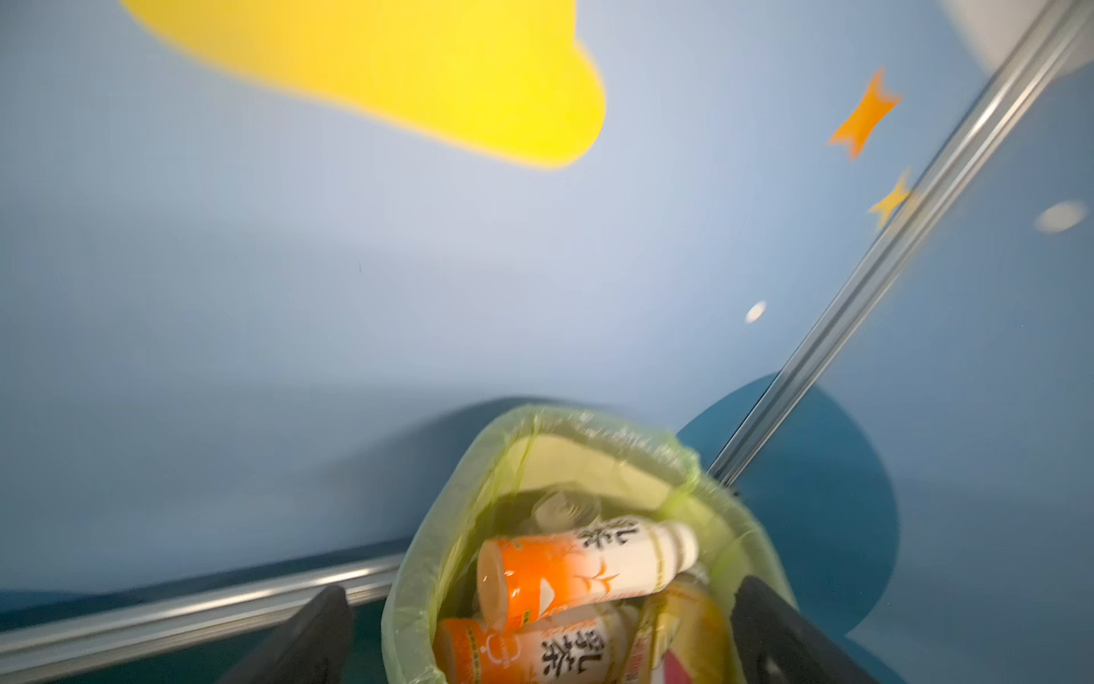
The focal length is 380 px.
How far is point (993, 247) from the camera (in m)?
0.415
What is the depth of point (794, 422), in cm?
59.5
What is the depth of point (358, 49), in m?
0.190
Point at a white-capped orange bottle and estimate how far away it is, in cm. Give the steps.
Pixel: (617, 559)
Opposite edges: (478, 589), (697, 551)
Apparent span = sqrt((697 - 478)^2 + (589 - 551)^2) = 222 px
Actual span: about 17.7 cm
Depth = focal length * actual span / apparent span = 380 * 17.7 / 222 = 30.3 cm
